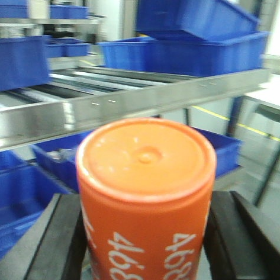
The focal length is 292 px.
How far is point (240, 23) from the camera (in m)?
1.411
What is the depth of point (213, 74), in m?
1.282
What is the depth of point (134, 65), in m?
1.691
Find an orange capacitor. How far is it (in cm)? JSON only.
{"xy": [146, 201], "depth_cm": 7.7}
